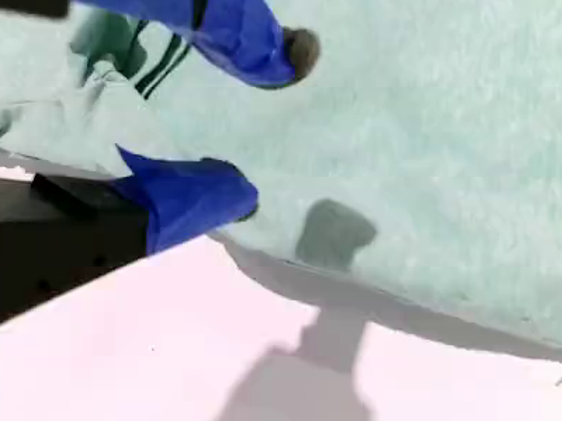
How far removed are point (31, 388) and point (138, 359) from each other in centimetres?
3.4

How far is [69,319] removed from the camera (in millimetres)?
175

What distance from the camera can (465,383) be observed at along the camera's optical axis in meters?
0.124

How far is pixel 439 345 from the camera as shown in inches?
5.09

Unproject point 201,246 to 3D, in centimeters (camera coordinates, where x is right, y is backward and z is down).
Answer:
(-2.1, -16.5, 1.1)

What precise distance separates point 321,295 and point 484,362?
0.040 m

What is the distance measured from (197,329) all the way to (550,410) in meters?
0.084

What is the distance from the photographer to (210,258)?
16.2 cm

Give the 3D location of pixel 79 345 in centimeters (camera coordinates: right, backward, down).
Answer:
(-5.5, -17.0, 4.1)

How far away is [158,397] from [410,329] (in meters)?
0.067

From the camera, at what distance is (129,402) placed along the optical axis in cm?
15.7

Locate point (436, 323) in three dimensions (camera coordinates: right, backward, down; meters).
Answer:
(0.034, -0.131, 0.027)

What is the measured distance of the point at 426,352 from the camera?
130 mm

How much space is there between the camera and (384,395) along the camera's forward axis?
13.1cm

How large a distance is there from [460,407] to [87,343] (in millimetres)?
101

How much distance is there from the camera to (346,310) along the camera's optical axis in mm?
141

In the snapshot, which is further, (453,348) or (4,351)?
(4,351)

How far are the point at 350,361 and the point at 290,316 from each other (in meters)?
0.019

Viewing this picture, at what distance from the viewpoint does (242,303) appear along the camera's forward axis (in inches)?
6.05
